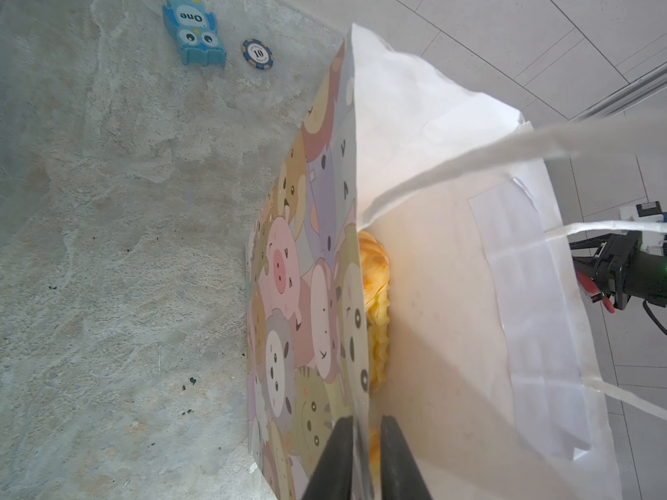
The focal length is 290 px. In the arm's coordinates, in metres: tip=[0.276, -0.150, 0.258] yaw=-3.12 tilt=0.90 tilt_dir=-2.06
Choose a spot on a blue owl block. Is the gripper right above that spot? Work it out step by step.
Blue owl block: at (195, 32)
Where the gripper would land: (305, 403)
Offset right in the image ≈ -0.093 m
Offset up in the image ≈ 0.352 m
Image right, in the arm's axes = (cos(yaw), sin(yaw)) = (cos(-3.12), sin(-3.12)) = (-1.000, -0.022)
Image up, in the arm's axes = (-sin(yaw), cos(yaw)) = (0.022, -1.000)
Move = offset right × image right + offset up × image up = -0.093 × (-1.000, -0.022) + 0.352 × (0.022, -1.000) = (0.101, -0.350) m
Goal = tip + move = (0.276, -0.150) + (0.101, -0.350) = (0.377, -0.500) m
Distance to move = √(0.101² + (-0.350)²) = 0.364 m
Lined up (within 0.02 m)? 0.364 ≥ 0.02, so no
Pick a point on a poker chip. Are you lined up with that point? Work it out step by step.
Poker chip: at (257, 55)
Where the gripper would land: (305, 403)
Offset right in the image ≈ -0.026 m
Offset up in the image ≈ 0.370 m
Image right, in the arm's axes = (cos(yaw), sin(yaw)) = (cos(-3.12), sin(-3.12)) = (-1.000, -0.022)
Image up, in the arm's axes = (-sin(yaw), cos(yaw)) = (0.022, -1.000)
Move = offset right × image right + offset up × image up = -0.026 × (-1.000, -0.022) + 0.370 × (0.022, -1.000) = (0.034, -0.369) m
Goal = tip + move = (0.276, -0.150) + (0.034, -0.369) = (0.310, -0.519) m
Distance to move = √(0.034² + (-0.369)²) = 0.371 m
Lined up (within 0.02 m)? 0.371 ≥ 0.02, so no
